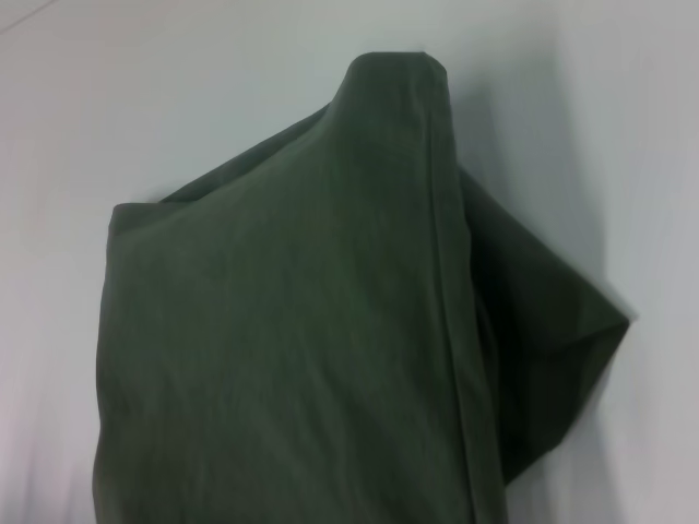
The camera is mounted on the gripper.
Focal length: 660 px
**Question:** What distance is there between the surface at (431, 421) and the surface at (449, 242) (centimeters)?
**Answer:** 6.2 centimeters

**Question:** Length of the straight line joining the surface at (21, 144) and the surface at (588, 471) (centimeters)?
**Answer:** 58.6 centimeters

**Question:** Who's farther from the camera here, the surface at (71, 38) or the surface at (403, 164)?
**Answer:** The surface at (71, 38)

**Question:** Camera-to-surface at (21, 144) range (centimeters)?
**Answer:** 62.7 centimeters

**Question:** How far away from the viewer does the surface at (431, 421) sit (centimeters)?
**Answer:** 22.6 centimeters

